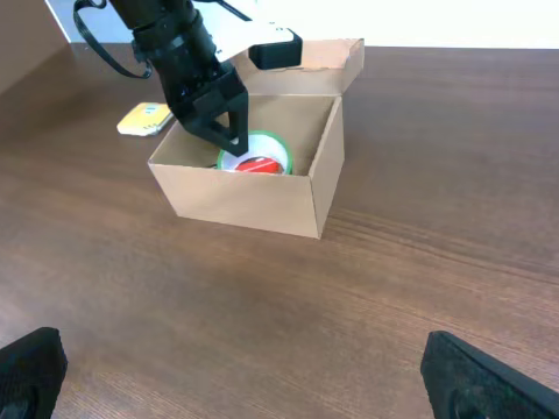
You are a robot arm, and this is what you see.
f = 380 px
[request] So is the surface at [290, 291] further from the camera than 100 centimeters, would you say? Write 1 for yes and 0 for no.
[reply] 0
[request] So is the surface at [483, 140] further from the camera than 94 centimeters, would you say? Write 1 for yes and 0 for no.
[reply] 0
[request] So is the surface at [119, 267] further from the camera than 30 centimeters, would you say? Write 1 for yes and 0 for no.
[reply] 1
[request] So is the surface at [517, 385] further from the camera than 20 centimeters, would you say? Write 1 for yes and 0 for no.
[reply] 0
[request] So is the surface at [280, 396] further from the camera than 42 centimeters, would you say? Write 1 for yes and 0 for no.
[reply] 0
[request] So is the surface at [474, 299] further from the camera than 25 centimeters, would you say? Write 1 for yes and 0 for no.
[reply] 1
